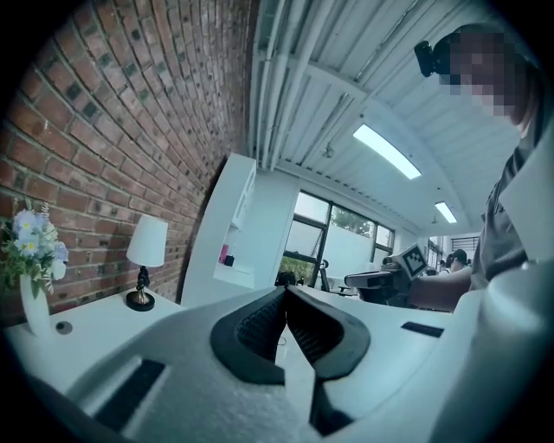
Seen from the camera, point 388,249 lies at a depth of three thousand five hundred seventeen millimetres.
Point 384,274 has a depth from the camera of two hundred thirty-four millimetres.
The 3D distance between point 219,167 and point 388,249 comes to four thousand nine hundred thirteen millimetres.
